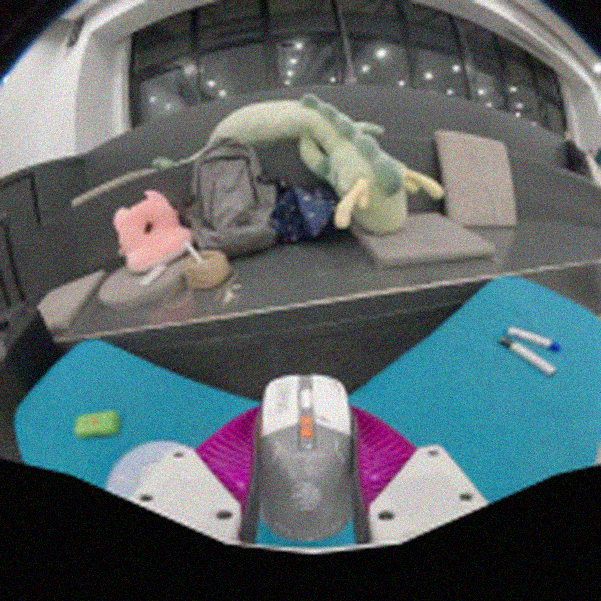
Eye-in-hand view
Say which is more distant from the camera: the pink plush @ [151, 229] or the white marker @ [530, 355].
The pink plush.
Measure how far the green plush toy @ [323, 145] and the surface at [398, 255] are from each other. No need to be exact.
Close to 51 cm.
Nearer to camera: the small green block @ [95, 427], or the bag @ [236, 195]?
The nearer one is the small green block.
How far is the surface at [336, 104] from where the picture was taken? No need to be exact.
It's about 133 cm away.
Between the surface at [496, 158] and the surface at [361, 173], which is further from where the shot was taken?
I'd go with the surface at [496, 158].
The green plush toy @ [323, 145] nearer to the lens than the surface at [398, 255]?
no
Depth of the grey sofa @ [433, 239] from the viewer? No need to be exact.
Depth: 85 cm.
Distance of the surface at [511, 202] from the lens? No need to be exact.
The surface at [511, 202] sits about 103 cm away.
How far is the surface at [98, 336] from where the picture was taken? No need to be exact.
I'd estimate 64 cm.
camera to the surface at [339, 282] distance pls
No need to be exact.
I'd estimate 73 cm.
